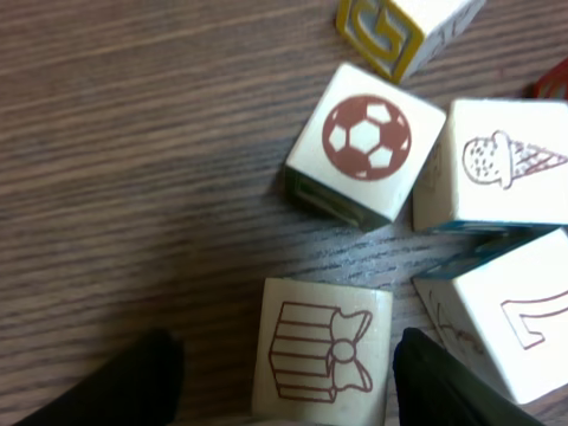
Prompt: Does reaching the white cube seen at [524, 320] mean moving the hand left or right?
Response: right

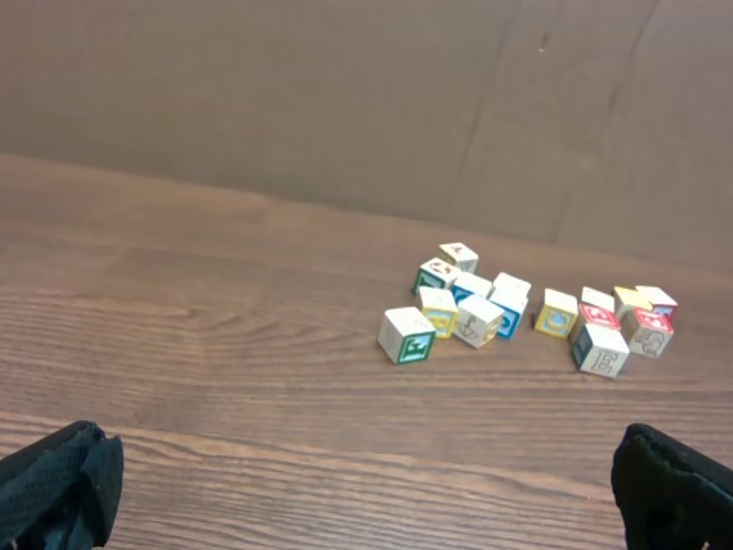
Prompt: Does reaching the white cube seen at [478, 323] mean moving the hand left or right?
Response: right

